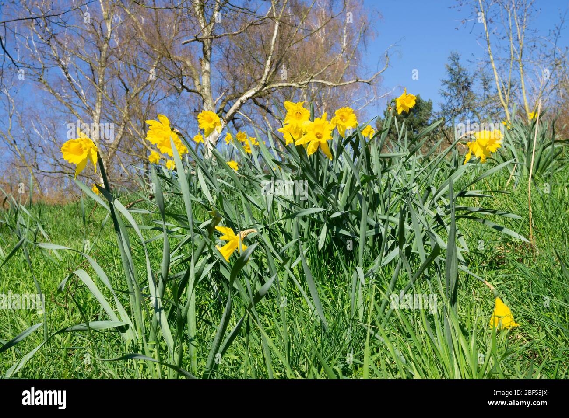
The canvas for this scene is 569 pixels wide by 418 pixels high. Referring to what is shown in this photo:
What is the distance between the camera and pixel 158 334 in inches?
48.9

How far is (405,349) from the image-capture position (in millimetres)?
1137

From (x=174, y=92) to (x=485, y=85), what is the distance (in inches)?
392

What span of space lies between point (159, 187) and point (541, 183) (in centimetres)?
278

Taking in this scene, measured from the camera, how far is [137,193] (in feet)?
13.8

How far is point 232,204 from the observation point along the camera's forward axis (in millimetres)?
1703

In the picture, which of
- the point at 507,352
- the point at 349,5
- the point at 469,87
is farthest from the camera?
the point at 469,87

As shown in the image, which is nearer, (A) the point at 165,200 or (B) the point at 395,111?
(B) the point at 395,111

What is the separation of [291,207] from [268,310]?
1.75 ft

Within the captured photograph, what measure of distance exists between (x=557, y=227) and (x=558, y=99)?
29.8 feet

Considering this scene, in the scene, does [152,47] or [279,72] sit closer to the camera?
[152,47]

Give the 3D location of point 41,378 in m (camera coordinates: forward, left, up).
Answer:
(1.18, 0.71, -0.49)

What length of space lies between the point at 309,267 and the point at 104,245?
153 cm

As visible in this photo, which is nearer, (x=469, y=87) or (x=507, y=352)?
(x=507, y=352)

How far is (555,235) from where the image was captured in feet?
5.99

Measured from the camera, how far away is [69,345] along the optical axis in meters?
1.39

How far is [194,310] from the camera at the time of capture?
1.22 m

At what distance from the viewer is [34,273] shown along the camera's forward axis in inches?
83.4

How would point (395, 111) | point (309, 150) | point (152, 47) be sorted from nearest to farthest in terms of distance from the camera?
point (309, 150), point (395, 111), point (152, 47)

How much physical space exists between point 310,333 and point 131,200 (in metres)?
4.03

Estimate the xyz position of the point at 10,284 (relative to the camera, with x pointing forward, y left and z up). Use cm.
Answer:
(205, 138, -38)

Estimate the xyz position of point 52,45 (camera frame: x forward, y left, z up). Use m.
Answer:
(10.20, 5.82, 4.11)

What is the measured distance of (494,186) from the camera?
2.96 meters
